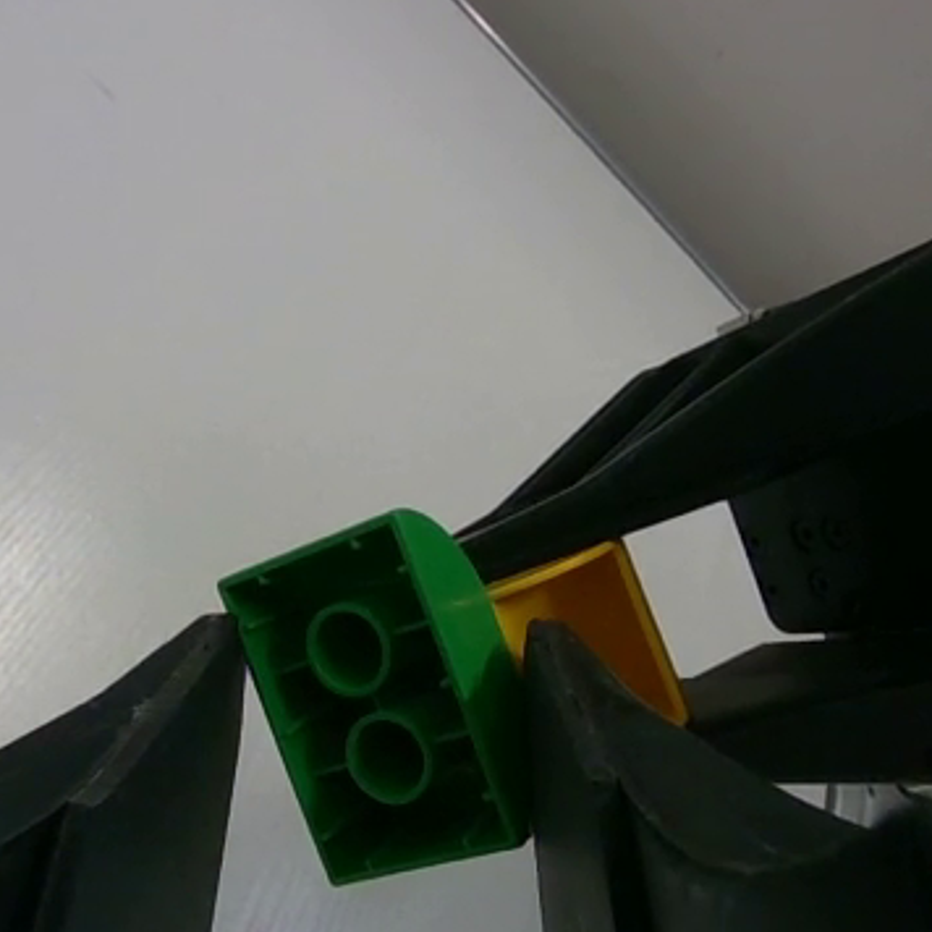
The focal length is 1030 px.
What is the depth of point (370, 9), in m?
0.548
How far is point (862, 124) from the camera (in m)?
0.672
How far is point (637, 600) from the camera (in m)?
0.161
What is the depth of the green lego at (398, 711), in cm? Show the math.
True span ≈ 4.7 cm
Edges: (333, 537), (455, 860)
Span in pixels = √((455 - 333)² + (860 - 537)²) = 345 px
Distance from the camera = focal length × true span / span in pixels = 1030 × 4.7 / 345 = 14.0 cm
